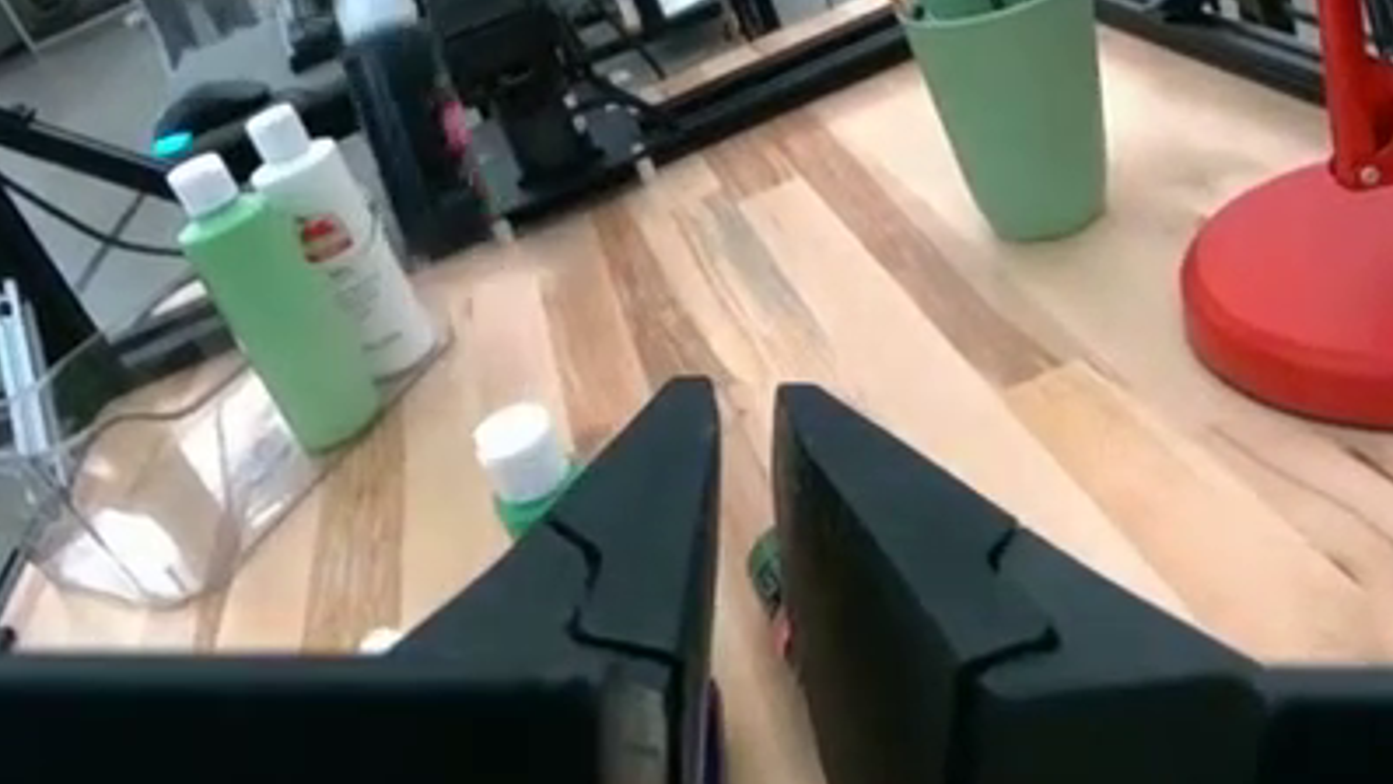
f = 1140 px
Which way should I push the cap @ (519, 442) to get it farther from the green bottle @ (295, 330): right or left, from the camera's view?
right
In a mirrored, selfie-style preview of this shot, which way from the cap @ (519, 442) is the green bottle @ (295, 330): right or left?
right
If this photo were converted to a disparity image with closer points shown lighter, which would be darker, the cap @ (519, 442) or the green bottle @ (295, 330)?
the green bottle
